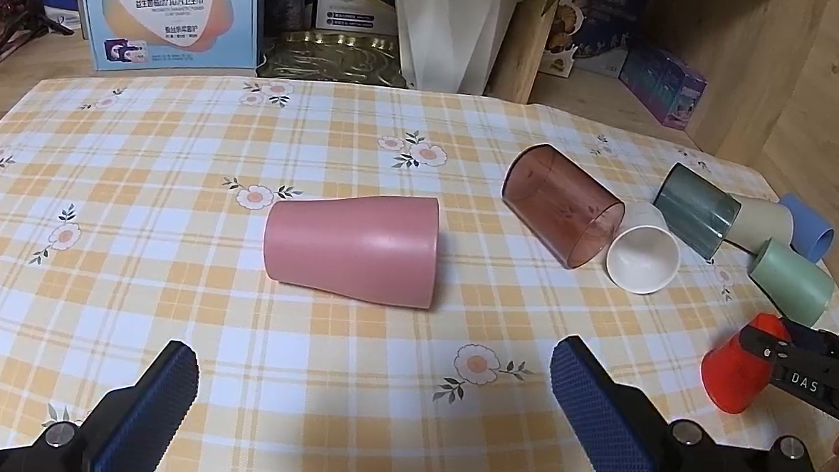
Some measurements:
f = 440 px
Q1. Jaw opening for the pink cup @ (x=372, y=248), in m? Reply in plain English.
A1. About 0.061 m.

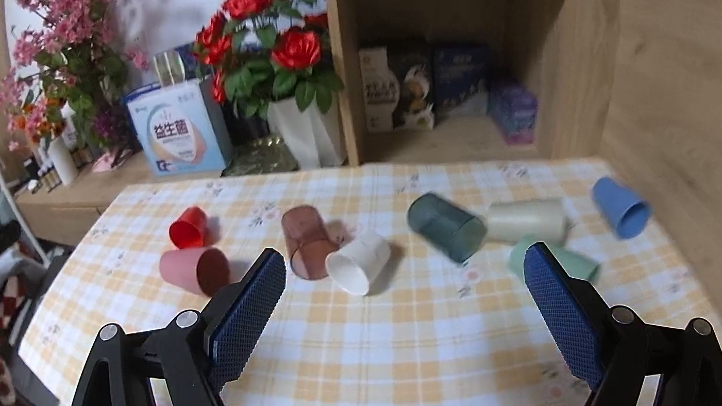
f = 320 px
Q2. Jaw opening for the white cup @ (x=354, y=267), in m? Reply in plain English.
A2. About 0.054 m.

